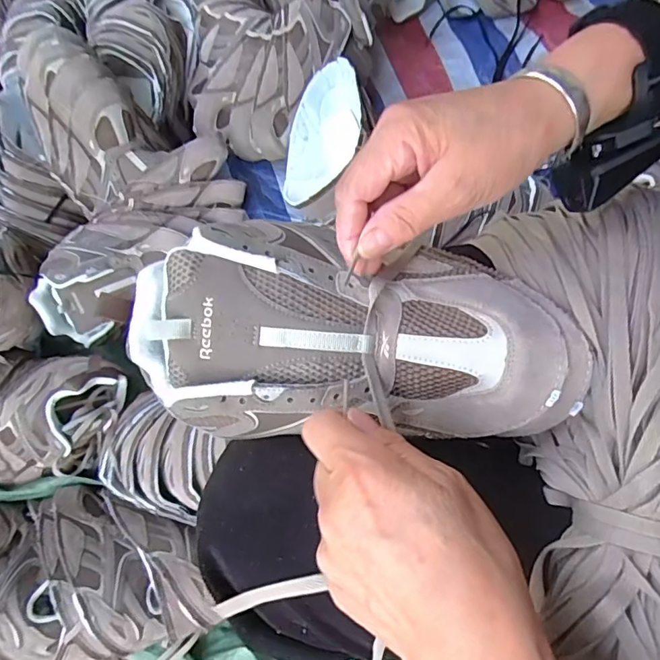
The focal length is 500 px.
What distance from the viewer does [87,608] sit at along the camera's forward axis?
1.929 feet

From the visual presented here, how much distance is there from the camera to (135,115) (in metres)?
0.758

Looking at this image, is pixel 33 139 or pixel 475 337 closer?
pixel 475 337

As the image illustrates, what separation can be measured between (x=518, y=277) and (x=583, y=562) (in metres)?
0.155

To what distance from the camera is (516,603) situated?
0.181 metres

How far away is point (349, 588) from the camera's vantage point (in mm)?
208

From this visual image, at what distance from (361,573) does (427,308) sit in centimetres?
14.5

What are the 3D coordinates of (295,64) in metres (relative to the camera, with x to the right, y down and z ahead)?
(-0.055, -0.430, 0.809)

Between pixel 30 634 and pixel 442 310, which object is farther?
pixel 30 634

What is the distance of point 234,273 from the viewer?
0.278 m

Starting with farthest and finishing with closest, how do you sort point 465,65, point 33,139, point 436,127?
point 465,65, point 33,139, point 436,127

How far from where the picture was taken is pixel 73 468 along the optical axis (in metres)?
0.702

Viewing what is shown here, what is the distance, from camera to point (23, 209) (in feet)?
2.581

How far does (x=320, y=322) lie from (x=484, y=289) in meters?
0.097

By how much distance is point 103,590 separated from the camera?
1.990ft

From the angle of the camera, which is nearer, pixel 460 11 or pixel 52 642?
pixel 52 642

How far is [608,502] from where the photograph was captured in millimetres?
242

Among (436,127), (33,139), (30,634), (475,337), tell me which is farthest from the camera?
(33,139)

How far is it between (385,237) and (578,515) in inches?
6.82

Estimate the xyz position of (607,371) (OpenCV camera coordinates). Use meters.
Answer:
(0.146, 0.022, 0.263)

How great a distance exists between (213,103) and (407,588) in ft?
2.762

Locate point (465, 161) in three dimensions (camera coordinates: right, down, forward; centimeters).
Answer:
(6.5, -8.0, 23.8)

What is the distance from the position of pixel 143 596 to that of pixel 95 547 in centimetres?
9.5
